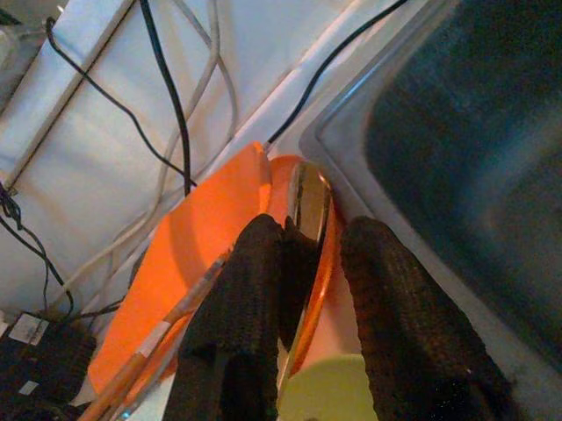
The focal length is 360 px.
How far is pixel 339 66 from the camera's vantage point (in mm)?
380

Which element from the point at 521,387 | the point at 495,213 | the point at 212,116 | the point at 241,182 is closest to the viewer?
the point at 521,387

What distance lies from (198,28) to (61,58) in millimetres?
132

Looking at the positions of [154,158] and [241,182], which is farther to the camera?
[154,158]

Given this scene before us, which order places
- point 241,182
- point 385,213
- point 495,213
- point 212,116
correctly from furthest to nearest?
point 212,116 > point 495,213 > point 241,182 > point 385,213

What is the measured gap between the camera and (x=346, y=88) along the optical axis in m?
0.340

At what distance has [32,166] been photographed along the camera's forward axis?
396 millimetres

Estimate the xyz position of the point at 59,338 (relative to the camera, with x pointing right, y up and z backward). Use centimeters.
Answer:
(-29.7, -16.6, -46.2)

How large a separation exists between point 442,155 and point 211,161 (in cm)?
25.5

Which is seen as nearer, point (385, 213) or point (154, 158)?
point (385, 213)

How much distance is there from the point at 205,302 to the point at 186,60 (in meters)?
0.341

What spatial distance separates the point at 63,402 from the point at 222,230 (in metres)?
0.324

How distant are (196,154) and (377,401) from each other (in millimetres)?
380

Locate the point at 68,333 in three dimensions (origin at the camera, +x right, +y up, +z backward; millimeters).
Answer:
(-292, -163, -473)

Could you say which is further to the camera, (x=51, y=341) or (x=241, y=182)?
(x=51, y=341)

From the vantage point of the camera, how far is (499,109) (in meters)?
0.336

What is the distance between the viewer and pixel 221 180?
29.4cm

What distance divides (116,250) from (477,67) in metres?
0.458

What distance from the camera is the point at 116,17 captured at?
325mm

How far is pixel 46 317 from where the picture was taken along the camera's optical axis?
18.75 inches

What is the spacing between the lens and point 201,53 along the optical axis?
352 millimetres

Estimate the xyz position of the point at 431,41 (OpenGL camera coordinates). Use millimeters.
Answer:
(126, 147, -302)

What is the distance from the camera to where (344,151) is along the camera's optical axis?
0.289 m
